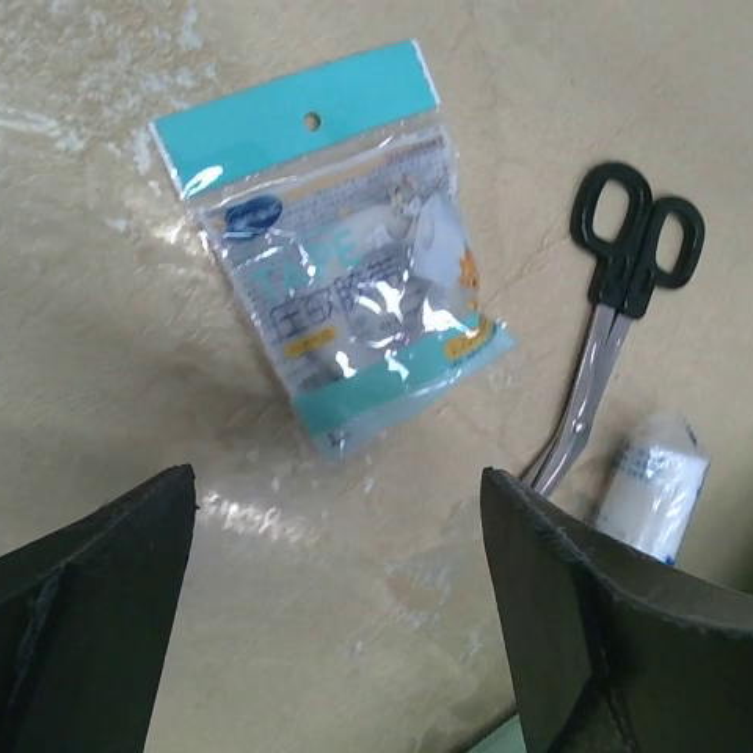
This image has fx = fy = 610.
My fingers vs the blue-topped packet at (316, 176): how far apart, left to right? Left by 0.6 centimetres.
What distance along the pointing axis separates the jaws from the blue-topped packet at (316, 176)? Approx. 7.0 centimetres.
